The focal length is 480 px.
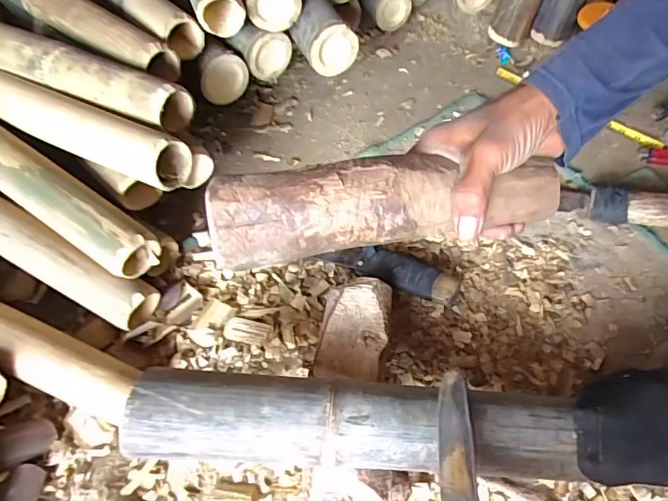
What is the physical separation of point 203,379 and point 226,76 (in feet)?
1.435

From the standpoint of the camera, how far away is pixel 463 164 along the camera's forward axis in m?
0.331

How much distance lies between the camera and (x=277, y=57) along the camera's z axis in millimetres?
714

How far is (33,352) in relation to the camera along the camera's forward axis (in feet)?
1.741

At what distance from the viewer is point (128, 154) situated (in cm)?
54.2

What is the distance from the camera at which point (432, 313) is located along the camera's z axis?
1.856 ft

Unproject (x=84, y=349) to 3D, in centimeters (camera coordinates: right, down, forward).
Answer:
(-25.0, 10.2, 54.6)

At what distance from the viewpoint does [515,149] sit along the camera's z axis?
31.8cm

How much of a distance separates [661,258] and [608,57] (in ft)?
1.205

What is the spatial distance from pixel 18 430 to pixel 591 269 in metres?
0.655

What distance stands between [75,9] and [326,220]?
52.5cm

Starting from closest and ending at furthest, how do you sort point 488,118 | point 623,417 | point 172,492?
point 488,118, point 623,417, point 172,492

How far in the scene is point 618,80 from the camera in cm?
31.7

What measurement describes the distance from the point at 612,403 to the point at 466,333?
0.182 meters

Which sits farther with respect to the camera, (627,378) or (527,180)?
(627,378)

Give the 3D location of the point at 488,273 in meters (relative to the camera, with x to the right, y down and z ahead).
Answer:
(0.196, 0.030, 0.584)

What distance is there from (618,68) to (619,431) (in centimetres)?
28.8

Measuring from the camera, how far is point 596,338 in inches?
20.65

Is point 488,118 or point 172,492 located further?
point 172,492

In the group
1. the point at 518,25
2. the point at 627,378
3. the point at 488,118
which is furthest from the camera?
the point at 518,25

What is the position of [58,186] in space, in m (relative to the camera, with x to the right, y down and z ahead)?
(-0.286, -0.068, 0.567)

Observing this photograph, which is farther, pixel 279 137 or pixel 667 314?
pixel 279 137

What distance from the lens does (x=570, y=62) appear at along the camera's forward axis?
0.318 meters
